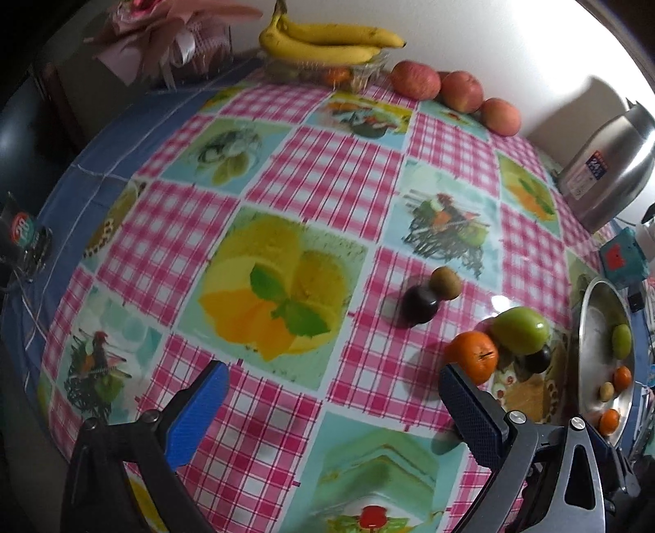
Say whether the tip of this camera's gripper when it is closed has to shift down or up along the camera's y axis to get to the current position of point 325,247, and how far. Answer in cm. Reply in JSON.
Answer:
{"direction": "up", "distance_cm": 6.6}

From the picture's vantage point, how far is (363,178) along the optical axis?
0.715 ft

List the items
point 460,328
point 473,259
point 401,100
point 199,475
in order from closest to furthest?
point 199,475 < point 460,328 < point 473,259 < point 401,100

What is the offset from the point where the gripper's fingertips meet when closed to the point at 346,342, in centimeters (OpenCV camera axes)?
(1.0, 0.1, 3.6)

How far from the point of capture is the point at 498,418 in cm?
6.4

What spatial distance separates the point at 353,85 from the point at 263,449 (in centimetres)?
41.8

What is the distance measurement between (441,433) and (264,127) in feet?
1.111

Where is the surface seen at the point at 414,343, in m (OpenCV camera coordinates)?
(0.059, 0.039, 0.169)

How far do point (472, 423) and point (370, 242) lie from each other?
15.0 cm

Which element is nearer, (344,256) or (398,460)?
(398,460)

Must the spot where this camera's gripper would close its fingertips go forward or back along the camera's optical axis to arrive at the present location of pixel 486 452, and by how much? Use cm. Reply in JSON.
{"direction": "back", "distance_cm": 7.1}

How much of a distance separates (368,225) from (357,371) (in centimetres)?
11.4

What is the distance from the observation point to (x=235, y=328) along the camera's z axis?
0.163 metres

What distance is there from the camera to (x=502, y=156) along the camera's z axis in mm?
262

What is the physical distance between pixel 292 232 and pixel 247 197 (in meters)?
0.056

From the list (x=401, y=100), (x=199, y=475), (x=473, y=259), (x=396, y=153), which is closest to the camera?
(x=199, y=475)

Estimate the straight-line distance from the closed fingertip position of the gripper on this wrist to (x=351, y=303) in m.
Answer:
0.054

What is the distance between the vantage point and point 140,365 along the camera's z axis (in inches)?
5.66

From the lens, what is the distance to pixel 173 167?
21.2cm

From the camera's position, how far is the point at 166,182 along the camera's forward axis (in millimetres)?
204

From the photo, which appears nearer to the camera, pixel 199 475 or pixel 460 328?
pixel 199 475

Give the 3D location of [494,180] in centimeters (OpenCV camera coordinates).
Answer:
(19.8, -13.1, 23.8)

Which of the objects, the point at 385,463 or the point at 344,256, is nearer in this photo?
the point at 385,463

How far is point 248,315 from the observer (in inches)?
6.58

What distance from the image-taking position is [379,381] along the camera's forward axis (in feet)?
0.519

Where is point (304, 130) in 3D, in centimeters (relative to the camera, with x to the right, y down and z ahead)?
(-3.0, -17.4, 23.7)

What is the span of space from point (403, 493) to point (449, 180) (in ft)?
0.936
